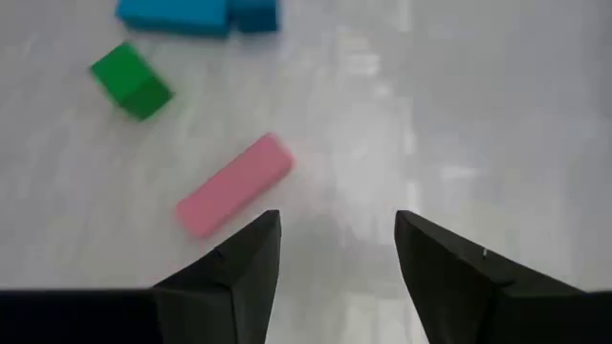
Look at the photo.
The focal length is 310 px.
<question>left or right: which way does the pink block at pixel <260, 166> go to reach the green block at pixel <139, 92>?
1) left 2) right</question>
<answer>1)</answer>
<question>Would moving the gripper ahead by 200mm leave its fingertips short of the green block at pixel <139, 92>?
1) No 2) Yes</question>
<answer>1)</answer>
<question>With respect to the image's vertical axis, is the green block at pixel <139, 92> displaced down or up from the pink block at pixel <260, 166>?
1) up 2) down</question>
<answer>1)</answer>
